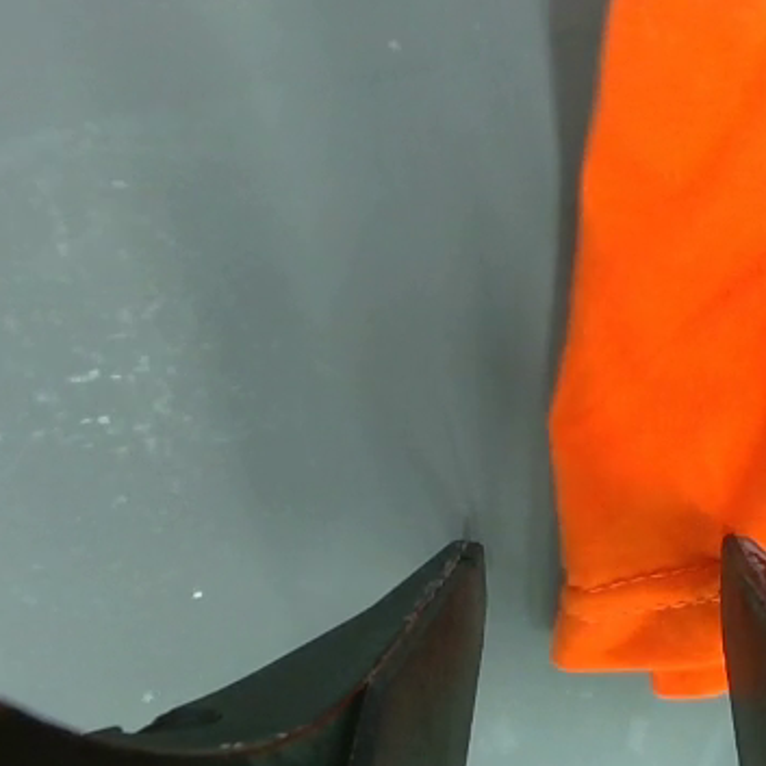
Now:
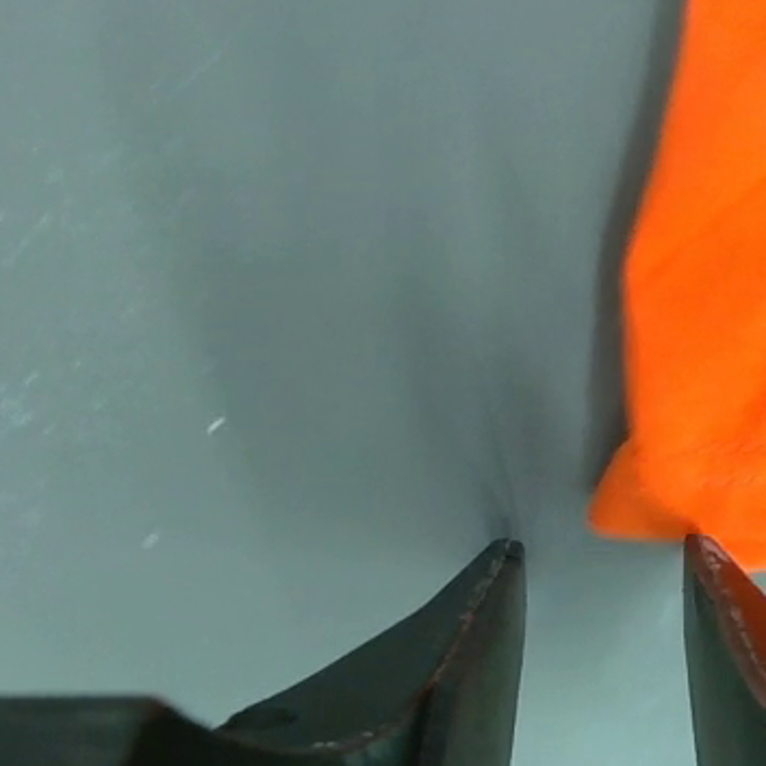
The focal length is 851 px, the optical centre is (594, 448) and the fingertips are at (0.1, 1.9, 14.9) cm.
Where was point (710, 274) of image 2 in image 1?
[632, 421]
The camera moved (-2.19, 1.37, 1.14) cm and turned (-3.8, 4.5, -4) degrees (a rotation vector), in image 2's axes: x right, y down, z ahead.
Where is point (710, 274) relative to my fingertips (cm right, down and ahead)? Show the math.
Match in image 1: (632, 421)
Lens distortion: small
Corrected for the turn = (632, 421) rotated by (3.8, -4.5, 4) degrees = (569, 365)
Parallax in x = 569 - 710 = -141 px
Pixels from centre = 569 - 594 = -25 px
Depth = (focal length · move right - pixels from centre · move ahead) / parallax = (851 · (-2.19) - (-25) · 1.14) / (-141) = (-1863.69 - (-28.5)) / (-141) = -1835.19 / (-141) = 13.0 cm
Right of the camera = (x - centre x) · depth / focal length = (710 - 594) · 13.0 / 851 = 1.8 cm
Down from the camera = (y - centre y) · depth / focal length = (274 - 448) · 13.0 / 851 = -2.7 cm
From the fingertips = (right, down, depth) - fingertips = (1.8, -2.7, 13.0) - (0.1, 1.9, 14.9) = (1.7, -4.6, -1.9) cm
Is that point where the fingertips would close? no
